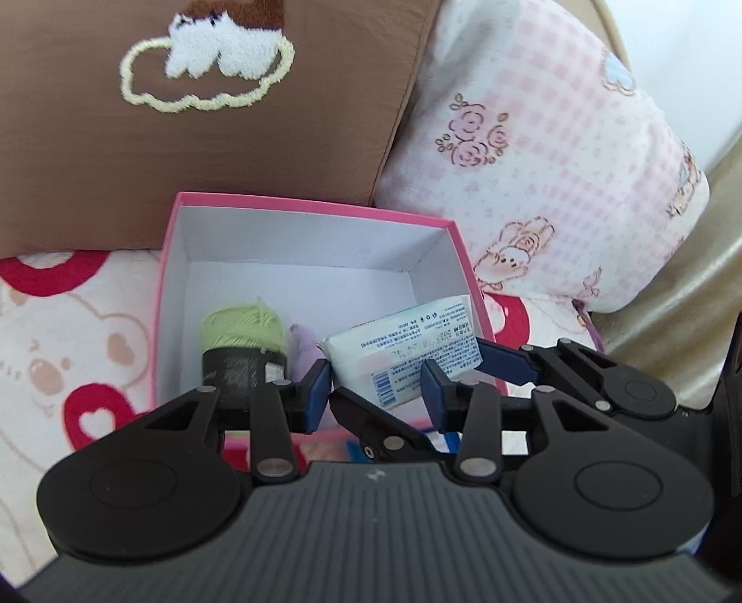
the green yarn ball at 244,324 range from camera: 0.267m
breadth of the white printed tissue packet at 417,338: 0.042m
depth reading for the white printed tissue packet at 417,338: 0.161m
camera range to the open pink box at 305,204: 0.313m
